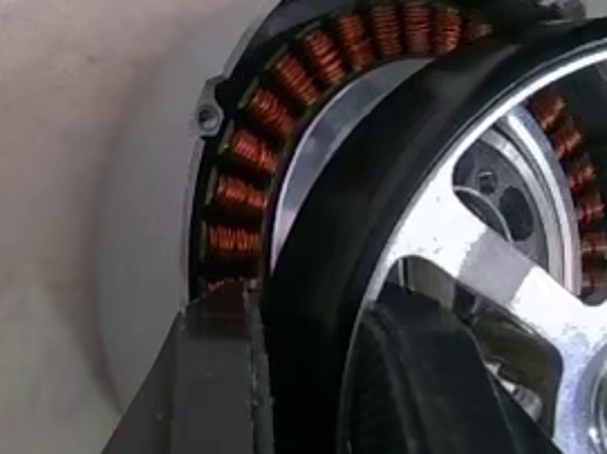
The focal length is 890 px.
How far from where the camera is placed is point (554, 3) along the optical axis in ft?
0.381

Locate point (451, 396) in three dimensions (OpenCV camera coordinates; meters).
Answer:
(0.012, 0.014, 0.075)

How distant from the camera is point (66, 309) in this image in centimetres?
12.2

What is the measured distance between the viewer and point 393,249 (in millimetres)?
91

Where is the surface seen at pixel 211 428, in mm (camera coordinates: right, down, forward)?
(-7, 16, 71)

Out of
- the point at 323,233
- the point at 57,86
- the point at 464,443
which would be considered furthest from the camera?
the point at 57,86

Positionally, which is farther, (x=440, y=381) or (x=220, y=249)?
(x=220, y=249)

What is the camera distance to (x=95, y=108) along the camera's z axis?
0.412 feet

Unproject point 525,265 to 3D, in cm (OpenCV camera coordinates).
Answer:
(2.4, 0.4, 9.8)

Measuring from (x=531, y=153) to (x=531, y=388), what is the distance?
0.032m

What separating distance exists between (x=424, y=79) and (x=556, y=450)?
0.159 feet

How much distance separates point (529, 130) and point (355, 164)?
3.0cm

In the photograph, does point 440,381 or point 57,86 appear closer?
point 440,381

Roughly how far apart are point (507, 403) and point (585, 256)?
4.6cm

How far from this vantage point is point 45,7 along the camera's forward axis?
0.122 meters

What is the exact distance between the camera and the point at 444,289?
0.328 ft

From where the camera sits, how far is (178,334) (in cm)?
8.7

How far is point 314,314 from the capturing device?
3.64 inches

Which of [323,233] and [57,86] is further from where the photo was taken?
[57,86]

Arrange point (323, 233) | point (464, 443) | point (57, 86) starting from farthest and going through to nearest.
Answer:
1. point (57, 86)
2. point (323, 233)
3. point (464, 443)

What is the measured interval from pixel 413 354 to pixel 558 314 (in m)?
0.026

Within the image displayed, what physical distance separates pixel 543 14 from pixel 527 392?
4.9 centimetres

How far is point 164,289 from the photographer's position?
0.384 feet
